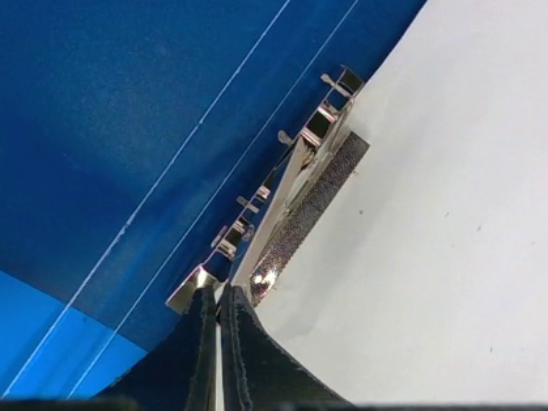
Of pixel <37, 291> and pixel <402, 62>, which is a longer way from the camera? Reply in plain English.

Out of pixel <37, 291> and pixel <402, 62>, the one further from the camera is pixel <402, 62>.

So how far is pixel <538, 310> from pixel <32, 355> in centimeters? Reply in plain English.

A straight line from pixel <538, 310> to pixel <32, 355> would be 19.4 centimetres long.

please estimate depth for pixel <250, 229>
[centimeters] Reply in plain English.

Pixel <250, 229> lies at roughly 18.3 centimetres from the camera.

Looking at this photo, what's the depth of pixel <338, 348> in centimeters? Reply in plain English.

Relative to the camera, pixel <338, 348> sits at a depth of 20.7 centimetres.

What distance is pixel <90, 227> from the camera at in centimeters? Reply in plain English.

The scene depth at pixel <90, 227> is 17.6 centimetres.

Estimate how far from the lens pixel <538, 310> is. [centimeters] Reply in plain English.

The range from the camera to pixel <538, 310> is 23.5 centimetres.

Checking: how far is pixel <250, 229> from pixel <90, 227> in centimeters? Reply in plain English.

From pixel <250, 229> to pixel <90, 227> it is 5.1 centimetres.

What's the camera depth reading for pixel <32, 355> in centimeters? Reply in plain English.

The camera sees pixel <32, 355> at a depth of 17.6 centimetres.

